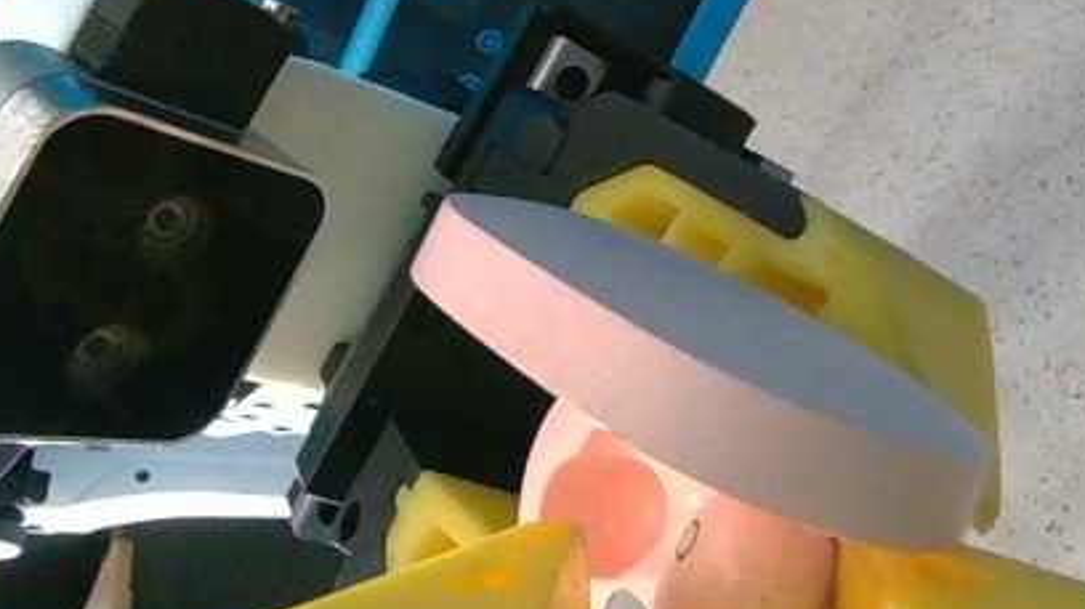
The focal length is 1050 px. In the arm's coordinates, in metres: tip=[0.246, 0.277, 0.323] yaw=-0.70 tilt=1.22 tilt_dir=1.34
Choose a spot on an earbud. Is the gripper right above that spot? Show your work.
Earbud: at (745, 581)
Where the gripper would land: (727, 574)
Offset right in the picture ~ 0.001 m
Offset up in the picture ~ -0.001 m
Picture right, in the arm's axes = (cos(yaw), sin(yaw)) = (cos(-0.70), sin(-0.70)) = (0.765, -0.644)
Picture up, in the arm's axes = (-sin(yaw), cos(yaw)) = (0.644, 0.765)
Move = offset right * picture right + offset up * picture up = 0.001 * (0.765, -0.644) + (-0.001) * (0.644, 0.765) = (0.000, -0.001) m
Target = tip + move = (0.246, 0.277) + (0.000, -0.001) = (0.246, 0.276) m
Length of the move = sqrt(0.000**2 + (-0.001)**2) = 0.001 m
Lined up (within 0.02 m)? 0.001 < 0.02, so yes
